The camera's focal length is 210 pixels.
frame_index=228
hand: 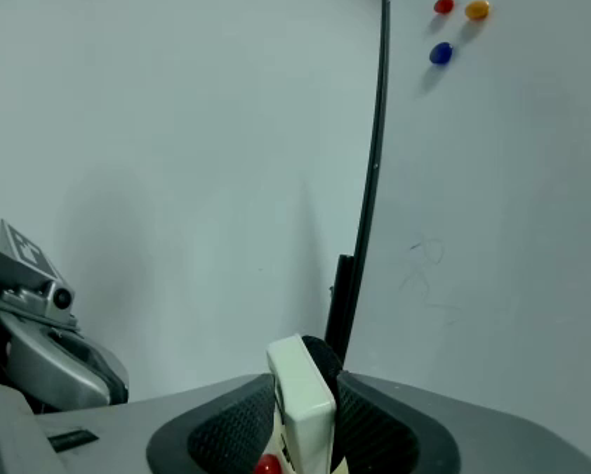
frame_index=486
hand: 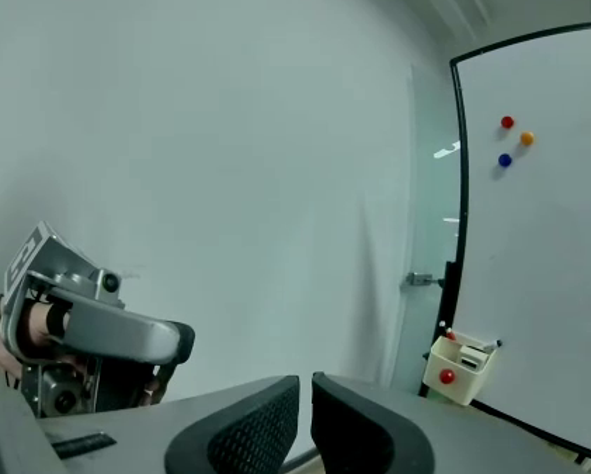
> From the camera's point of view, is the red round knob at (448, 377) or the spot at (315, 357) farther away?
the spot at (315, 357)
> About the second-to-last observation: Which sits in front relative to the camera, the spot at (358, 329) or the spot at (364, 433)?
the spot at (364, 433)
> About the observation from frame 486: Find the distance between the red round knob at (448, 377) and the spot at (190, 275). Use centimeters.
roughly 68.1 cm
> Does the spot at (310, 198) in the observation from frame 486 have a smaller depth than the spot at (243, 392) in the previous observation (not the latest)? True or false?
false
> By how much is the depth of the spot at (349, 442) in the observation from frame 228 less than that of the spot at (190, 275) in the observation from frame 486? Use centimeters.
50.8 cm
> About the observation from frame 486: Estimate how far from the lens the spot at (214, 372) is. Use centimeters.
roughly 59.7 cm
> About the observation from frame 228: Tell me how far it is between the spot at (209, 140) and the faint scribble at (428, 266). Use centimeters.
roughly 65.6 cm
